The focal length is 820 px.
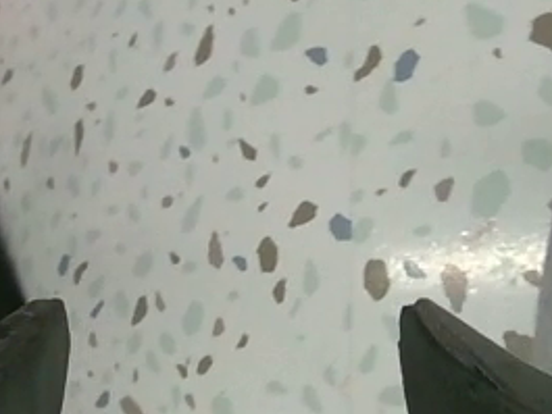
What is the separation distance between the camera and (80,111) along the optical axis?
57.3 centimetres

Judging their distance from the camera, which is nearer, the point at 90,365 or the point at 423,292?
the point at 423,292

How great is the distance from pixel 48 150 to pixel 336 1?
0.28m

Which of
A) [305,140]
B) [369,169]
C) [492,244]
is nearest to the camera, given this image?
[492,244]

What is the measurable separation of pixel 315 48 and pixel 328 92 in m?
0.03

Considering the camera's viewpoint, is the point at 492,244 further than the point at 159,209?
No

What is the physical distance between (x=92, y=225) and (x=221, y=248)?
0.428ft

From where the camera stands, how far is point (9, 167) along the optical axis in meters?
0.64

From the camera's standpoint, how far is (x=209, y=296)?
17.83 inches

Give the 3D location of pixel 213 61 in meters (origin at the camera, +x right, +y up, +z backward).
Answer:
(-0.037, 0.085, -0.477)

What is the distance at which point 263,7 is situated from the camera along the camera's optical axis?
453mm

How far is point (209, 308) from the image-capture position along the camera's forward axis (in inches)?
17.78

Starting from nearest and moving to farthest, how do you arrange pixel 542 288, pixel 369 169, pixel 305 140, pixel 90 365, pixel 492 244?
pixel 542 288 < pixel 492 244 < pixel 369 169 < pixel 305 140 < pixel 90 365

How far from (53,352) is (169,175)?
361mm

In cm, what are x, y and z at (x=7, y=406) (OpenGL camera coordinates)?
(-3.6, -2.7, -10.8)

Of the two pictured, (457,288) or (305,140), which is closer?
(457,288)

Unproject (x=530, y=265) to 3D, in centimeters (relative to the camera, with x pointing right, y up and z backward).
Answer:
(9.9, -2.3, -32.5)

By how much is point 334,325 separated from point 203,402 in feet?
0.33

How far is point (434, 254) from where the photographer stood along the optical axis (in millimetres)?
356

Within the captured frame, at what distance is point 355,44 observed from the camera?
40.3 centimetres

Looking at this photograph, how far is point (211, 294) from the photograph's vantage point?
1.482ft

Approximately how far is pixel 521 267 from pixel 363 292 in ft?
0.26

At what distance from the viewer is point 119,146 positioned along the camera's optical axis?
0.53 metres
